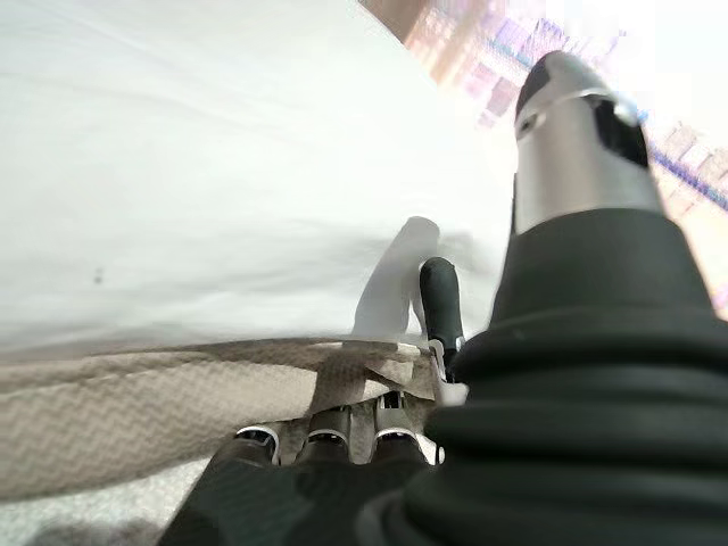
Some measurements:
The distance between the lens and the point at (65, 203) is 112mm.
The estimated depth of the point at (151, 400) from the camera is 88mm.
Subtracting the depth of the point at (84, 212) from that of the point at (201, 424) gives -22mm.
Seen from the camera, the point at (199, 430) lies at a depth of 91mm.
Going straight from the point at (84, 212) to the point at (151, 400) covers 68mm.
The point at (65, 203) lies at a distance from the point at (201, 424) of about 83mm.
